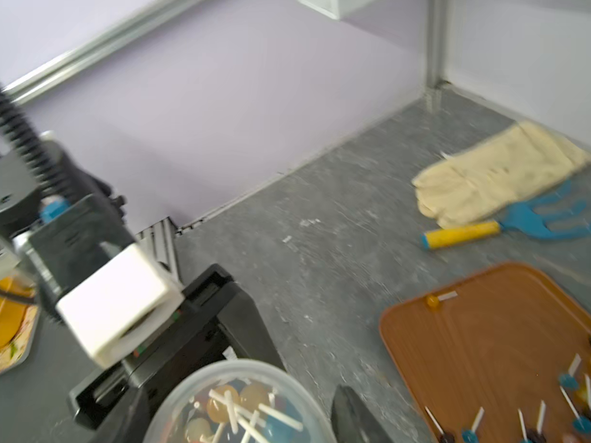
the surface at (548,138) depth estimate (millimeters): 625
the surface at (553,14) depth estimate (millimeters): 589
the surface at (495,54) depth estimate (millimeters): 705
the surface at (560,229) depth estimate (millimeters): 531
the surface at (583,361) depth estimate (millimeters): 425
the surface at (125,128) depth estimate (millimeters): 597
